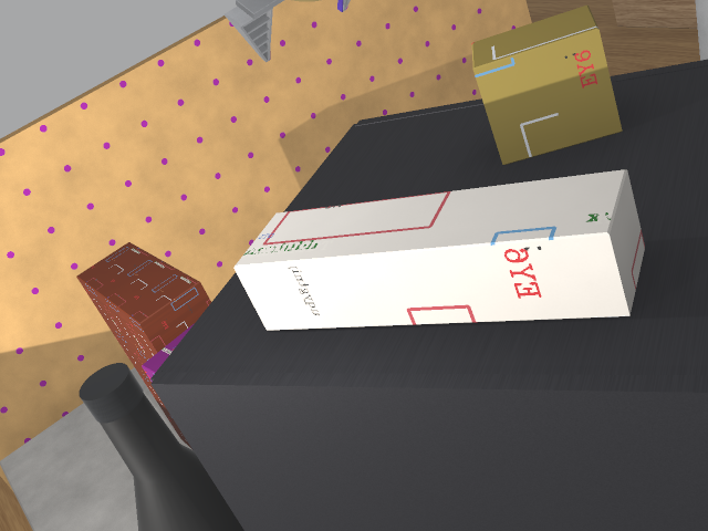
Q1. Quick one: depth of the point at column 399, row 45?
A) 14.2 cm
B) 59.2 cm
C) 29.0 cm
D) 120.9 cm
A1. D) 120.9 cm

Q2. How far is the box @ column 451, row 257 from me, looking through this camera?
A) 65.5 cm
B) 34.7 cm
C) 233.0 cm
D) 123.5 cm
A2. B) 34.7 cm

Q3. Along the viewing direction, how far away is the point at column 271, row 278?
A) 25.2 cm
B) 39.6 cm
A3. B) 39.6 cm

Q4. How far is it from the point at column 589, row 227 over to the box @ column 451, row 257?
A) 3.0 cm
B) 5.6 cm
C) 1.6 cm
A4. B) 5.6 cm

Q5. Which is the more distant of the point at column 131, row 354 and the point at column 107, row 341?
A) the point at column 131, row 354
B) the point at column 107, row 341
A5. B) the point at column 107, row 341

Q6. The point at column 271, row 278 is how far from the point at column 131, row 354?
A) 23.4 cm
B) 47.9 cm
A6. B) 47.9 cm

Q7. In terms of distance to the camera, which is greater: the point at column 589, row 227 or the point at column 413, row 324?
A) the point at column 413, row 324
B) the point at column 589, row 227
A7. A) the point at column 413, row 324

